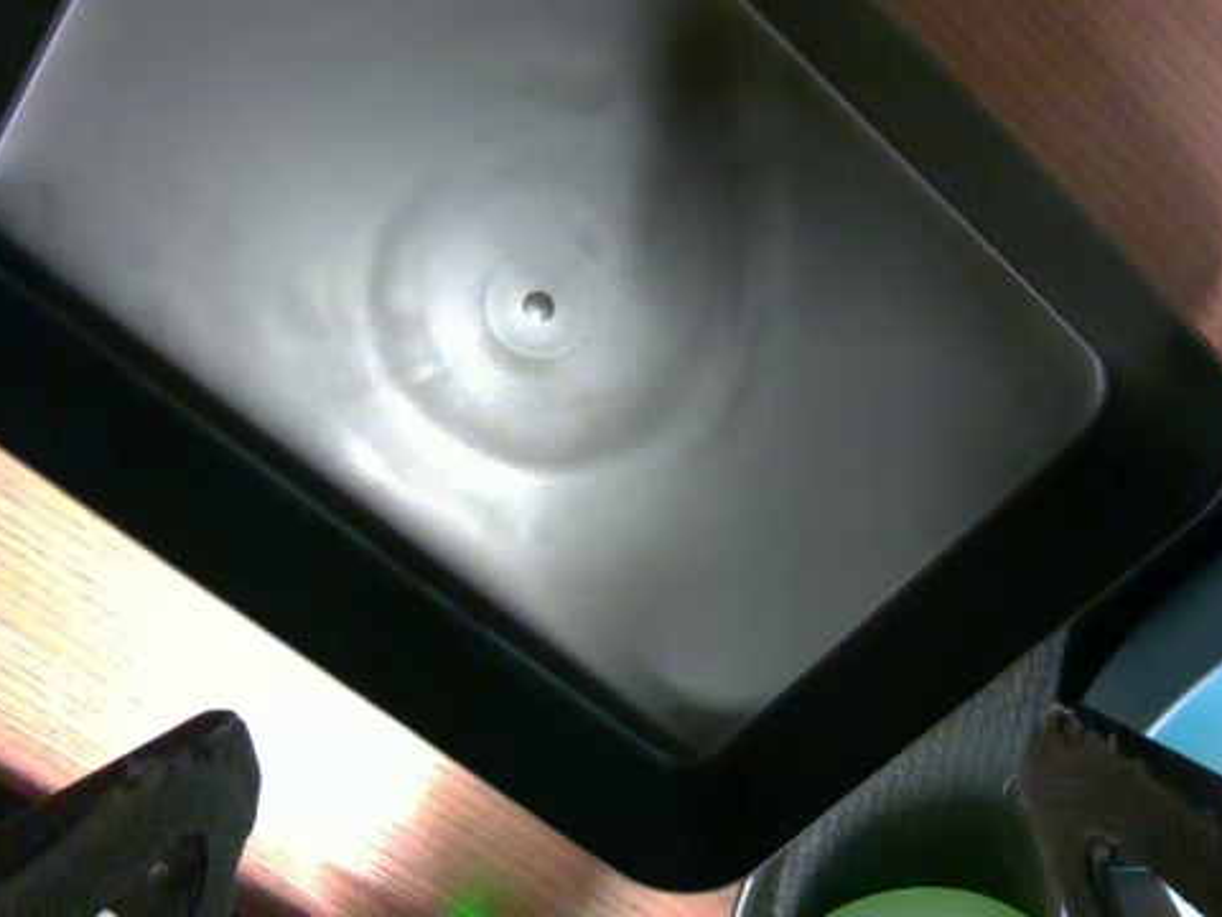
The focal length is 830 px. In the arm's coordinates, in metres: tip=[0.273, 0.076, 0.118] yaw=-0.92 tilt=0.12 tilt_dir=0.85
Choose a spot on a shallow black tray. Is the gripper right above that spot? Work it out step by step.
Shallow black tray: pixel (34, 370)
Going straight down, the gripper lands at: (652, 426)
Offset right in the picture ≈ -0.156 m
Offset up in the picture ≈ 0.016 m
Picture right, in the arm's axes = (cos(yaw), sin(yaw)) = (cos(-0.92), sin(-0.92)) = (0.606, -0.796)
Picture up, in the arm's axes = (-sin(yaw), cos(yaw)) = (0.796, 0.606)
Move = offset right * picture right + offset up * picture up = -0.156 * (0.606, -0.796) + 0.016 * (0.796, 0.606) = (-0.082, 0.134) m
New position = tip + move = (0.273, 0.076) + (-0.082, 0.134) = (0.191, 0.210) m
Length of the move = sqrt((-0.082)^2 + 0.134^2) = 0.157 m
Lined up (within 0.02 m)? 0.157 >= 0.02, so no
